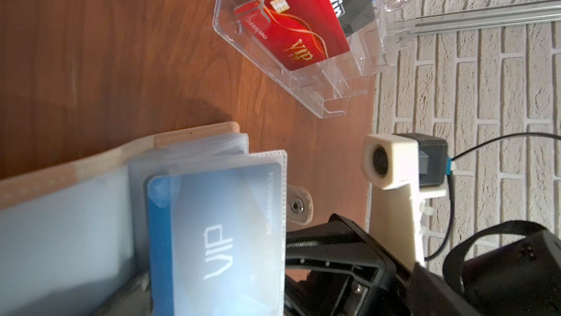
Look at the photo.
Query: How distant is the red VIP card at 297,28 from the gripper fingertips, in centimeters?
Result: Close to 14.3 centimeters.
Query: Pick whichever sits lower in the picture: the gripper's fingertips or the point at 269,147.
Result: The gripper's fingertips are lower in the picture.
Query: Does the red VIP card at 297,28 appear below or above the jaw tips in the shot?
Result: The red VIP card at 297,28 appears above the jaw tips in the shot.
